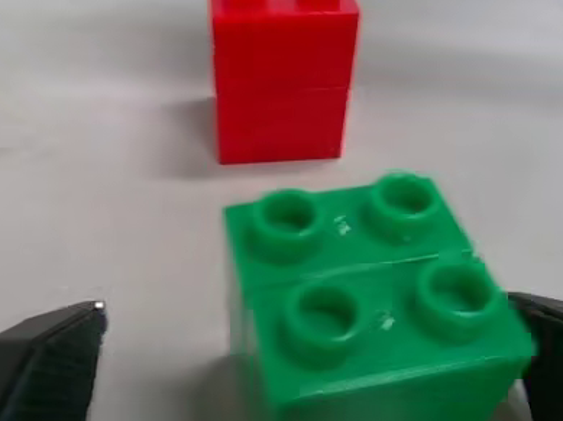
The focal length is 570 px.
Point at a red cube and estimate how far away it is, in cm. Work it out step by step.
Location: (284, 64)
Opposite edges: (213, 53), (356, 45)
Span in pixels = √((356 − 213)² + (53 − 45)²) = 143 px
True span ≈ 3.1 cm
Distance from the camera = focal length × true span / span in pixels = 570 × 3.1 / 143 = 12.4 cm
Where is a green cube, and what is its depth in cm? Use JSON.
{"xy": [369, 330], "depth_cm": 7.1}
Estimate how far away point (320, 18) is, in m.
0.117
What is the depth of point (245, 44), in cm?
12.0
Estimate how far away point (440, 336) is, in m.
0.070
